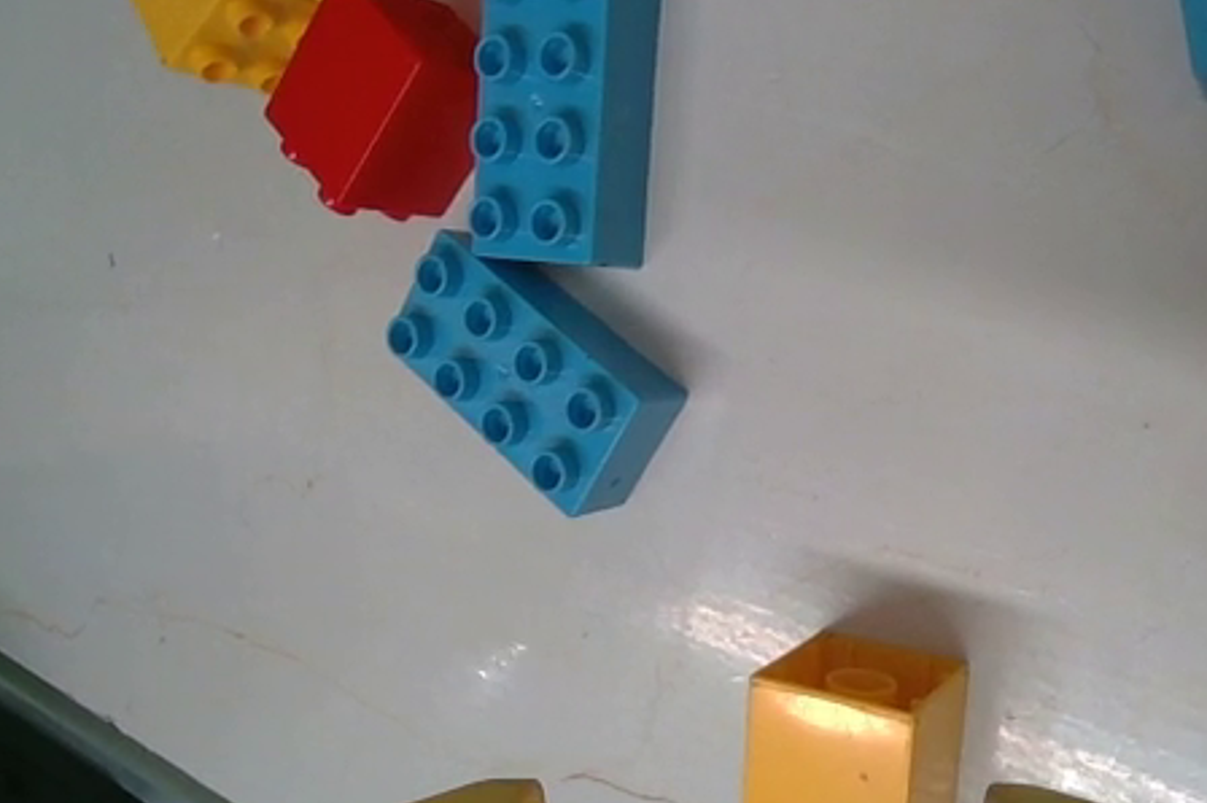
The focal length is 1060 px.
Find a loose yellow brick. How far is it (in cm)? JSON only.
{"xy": [852, 774], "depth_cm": 18.3}
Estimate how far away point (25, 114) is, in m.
0.329
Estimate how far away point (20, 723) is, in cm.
36.6
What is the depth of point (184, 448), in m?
0.309
